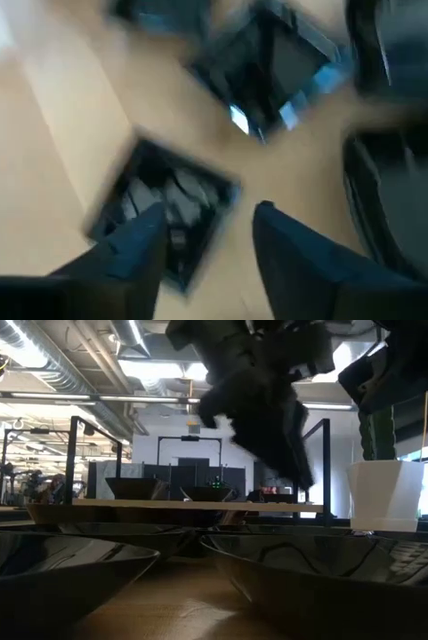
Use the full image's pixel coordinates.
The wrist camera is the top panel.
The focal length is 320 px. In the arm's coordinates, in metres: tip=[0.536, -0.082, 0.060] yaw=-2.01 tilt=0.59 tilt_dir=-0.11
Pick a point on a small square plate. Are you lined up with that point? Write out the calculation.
Small square plate: at (185, 201)
Where the gripper would land: (223, 221)
Offset right in the image ≈ -0.019 m
Offset up in the image ≈ 0.010 m
Image right, in the arm's axes = (cos(yaw), sin(yaw)) = (cos(-2.01), sin(-2.01)) = (-0.425, -0.905)
Image up, in the arm's axes = (-sin(yaw), cos(yaw)) = (0.905, -0.425)
Move = offset right × image right + offset up × image up = -0.019 × (-0.425, -0.905) + 0.010 × (0.905, -0.425) = (0.017, 0.013) m
Goal = tip + move = (0.536, -0.082) + (0.017, 0.013) = (0.553, -0.069) m
Distance to move = √(0.017² + 0.013²) = 0.021 m
Lined up (within 0.02 m)? 0.021 ≥ 0.02, so no
